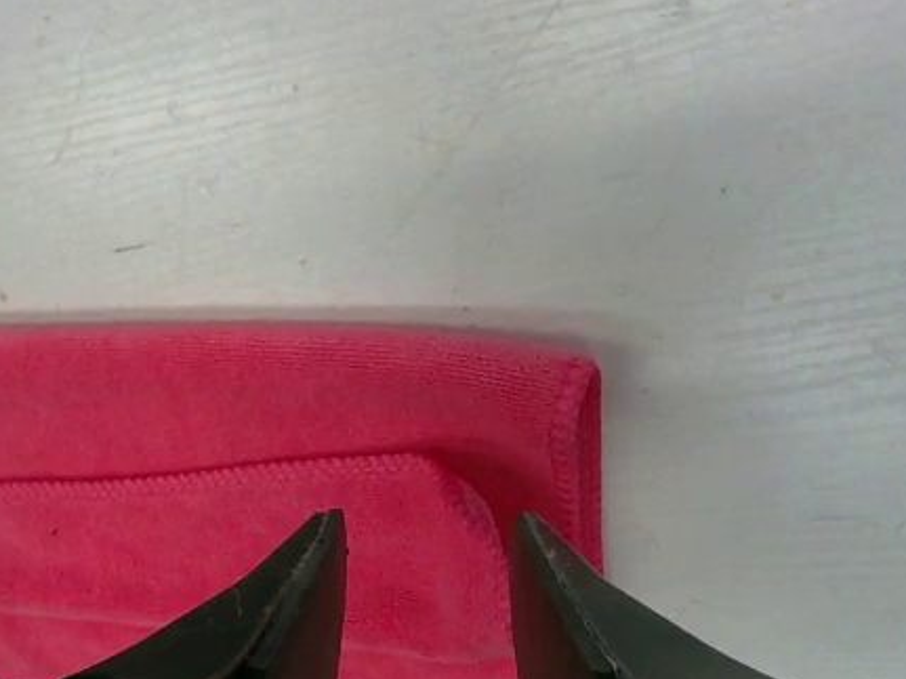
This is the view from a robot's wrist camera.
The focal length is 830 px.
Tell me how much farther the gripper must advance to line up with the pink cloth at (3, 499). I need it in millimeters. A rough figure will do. Around 69 mm forward.
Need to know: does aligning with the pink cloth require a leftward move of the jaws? yes
